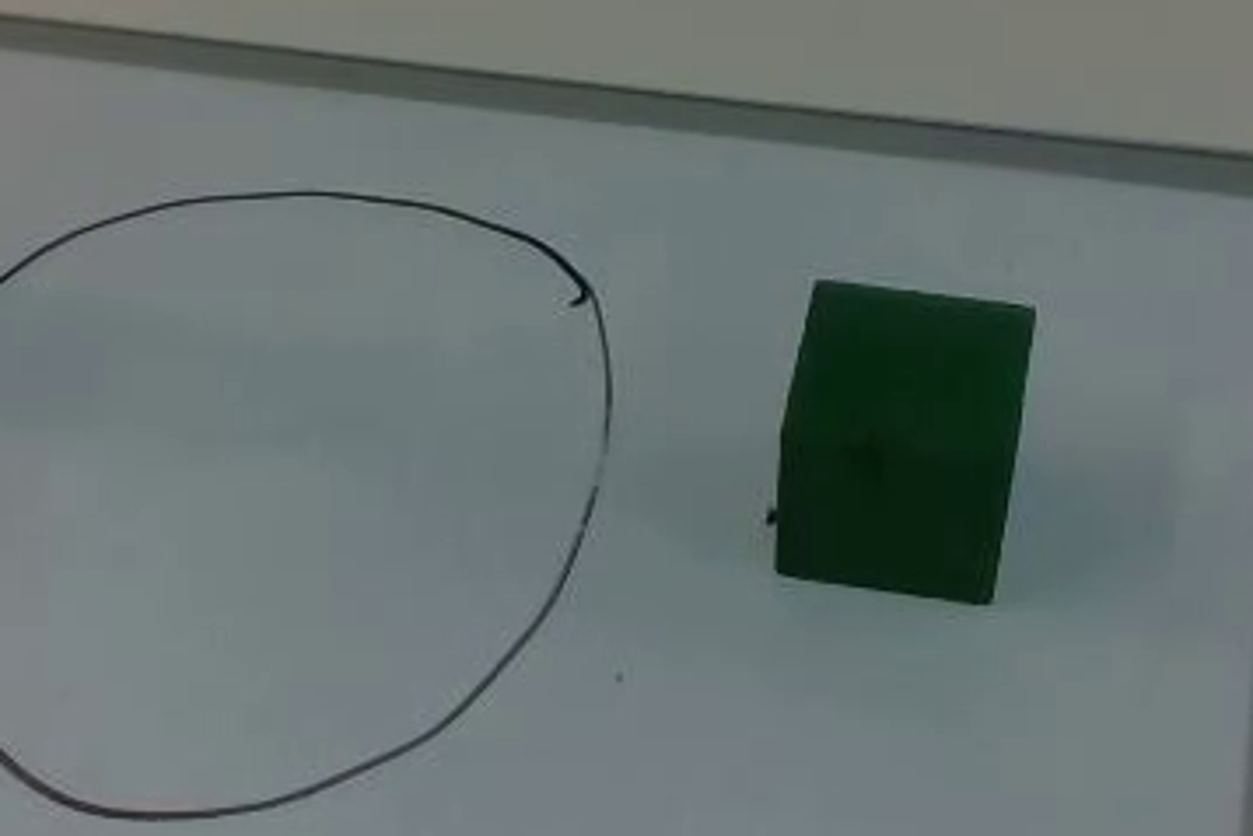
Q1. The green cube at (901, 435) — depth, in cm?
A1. approx. 44.4 cm

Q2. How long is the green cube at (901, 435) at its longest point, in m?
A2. approx. 0.066 m

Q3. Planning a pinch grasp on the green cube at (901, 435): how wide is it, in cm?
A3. approx. 4.7 cm

